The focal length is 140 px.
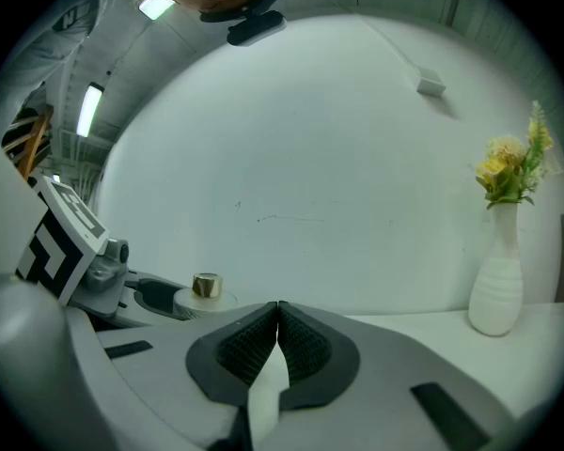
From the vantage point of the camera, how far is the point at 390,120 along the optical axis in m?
0.231

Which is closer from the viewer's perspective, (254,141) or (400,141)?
(400,141)

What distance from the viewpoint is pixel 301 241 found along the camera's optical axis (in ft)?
0.895

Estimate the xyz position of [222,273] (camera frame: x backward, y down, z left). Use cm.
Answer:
(-32.7, 12.0, 14.8)

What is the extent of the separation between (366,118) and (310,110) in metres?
0.132

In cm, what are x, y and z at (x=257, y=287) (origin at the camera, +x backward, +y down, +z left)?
(-29.3, 13.7, 5.4)

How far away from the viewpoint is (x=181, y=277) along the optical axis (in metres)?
0.382

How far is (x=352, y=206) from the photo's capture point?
9.80 inches

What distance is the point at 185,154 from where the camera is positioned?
16.51 inches

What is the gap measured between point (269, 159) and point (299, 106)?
0.166 metres

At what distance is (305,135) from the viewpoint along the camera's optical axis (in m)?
0.287

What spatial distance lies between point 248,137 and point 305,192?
22.0cm

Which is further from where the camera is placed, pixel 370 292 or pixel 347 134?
pixel 347 134

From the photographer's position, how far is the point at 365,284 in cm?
23.0

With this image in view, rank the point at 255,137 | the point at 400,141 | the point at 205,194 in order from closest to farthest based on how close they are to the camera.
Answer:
1. the point at 400,141
2. the point at 255,137
3. the point at 205,194

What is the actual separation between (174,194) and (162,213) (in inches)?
4.01

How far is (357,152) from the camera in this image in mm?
251

